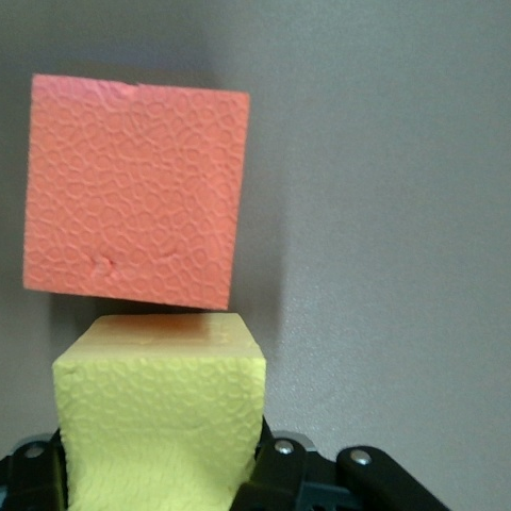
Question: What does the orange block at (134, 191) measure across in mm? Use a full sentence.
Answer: Measured across, the orange block at (134, 191) comes to 57 millimetres.

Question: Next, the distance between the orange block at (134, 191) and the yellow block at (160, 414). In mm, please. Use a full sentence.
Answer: The distance of the orange block at (134, 191) from the yellow block at (160, 414) is about 60 millimetres.

